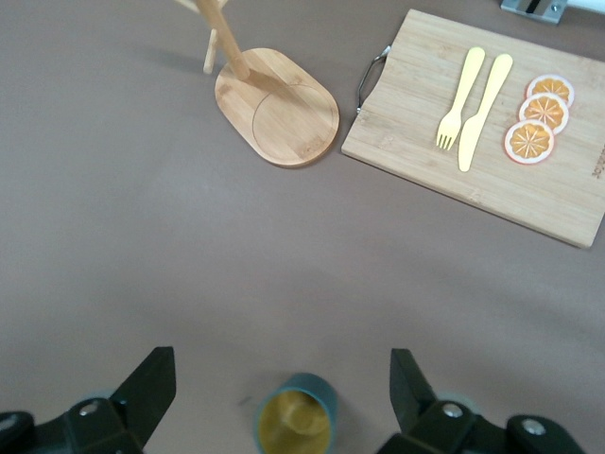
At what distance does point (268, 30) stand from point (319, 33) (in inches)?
3.25

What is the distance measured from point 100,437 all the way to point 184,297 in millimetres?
446

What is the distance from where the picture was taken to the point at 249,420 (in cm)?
46.8

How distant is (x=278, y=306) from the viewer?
49.2cm

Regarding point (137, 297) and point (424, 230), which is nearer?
point (424, 230)

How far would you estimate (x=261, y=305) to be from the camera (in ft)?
1.63

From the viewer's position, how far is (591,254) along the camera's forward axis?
0.44m

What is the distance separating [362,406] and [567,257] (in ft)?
1.02

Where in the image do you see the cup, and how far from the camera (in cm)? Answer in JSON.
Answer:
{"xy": [296, 422], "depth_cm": 45.4}

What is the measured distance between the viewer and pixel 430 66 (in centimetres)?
50.9

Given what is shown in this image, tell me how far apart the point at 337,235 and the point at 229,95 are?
0.893 ft

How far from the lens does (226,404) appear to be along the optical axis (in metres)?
0.48

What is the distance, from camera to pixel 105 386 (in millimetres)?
509

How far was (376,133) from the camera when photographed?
1.645 feet

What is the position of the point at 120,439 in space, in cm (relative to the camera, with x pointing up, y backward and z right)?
(-4.9, -8.5, -4.3)

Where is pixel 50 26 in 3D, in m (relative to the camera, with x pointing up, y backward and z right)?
(0.371, -0.662, -0.463)

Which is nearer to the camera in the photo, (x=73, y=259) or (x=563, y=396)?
(x=563, y=396)

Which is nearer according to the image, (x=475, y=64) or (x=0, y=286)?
(x=475, y=64)
